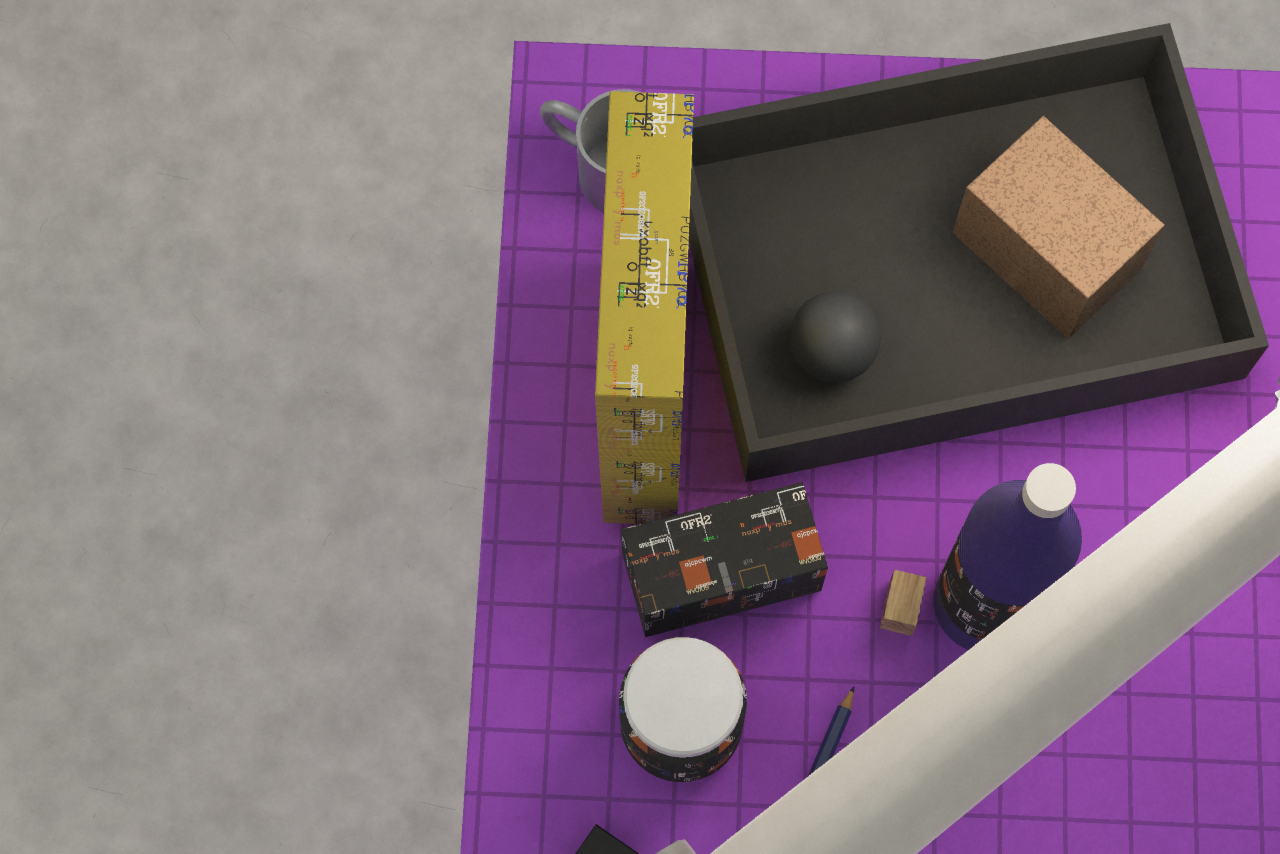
Q1. I want to know how far the block located at (903, 602) is from the camera. Use metres. No need to be exact.
A1. 1.8m

Q2. I want to know how far the jar located at (682, 709) is from the camera. Use metres. No need to be exact.
A2. 1.7m

Q3. I want to know how far the spot at pixel (1248, 522) is from the camera. Use metres. No need to be exact.
A3. 1.3m

Q4. I want to know how far the bottle located at (1008, 553) is from the camera. Use metres. No need to be exact.
A4. 1.6m

Q5. I want to know how far the spot at pixel (1238, 316) is from the camera. Use metres. No need to be exact.
A5. 1.8m

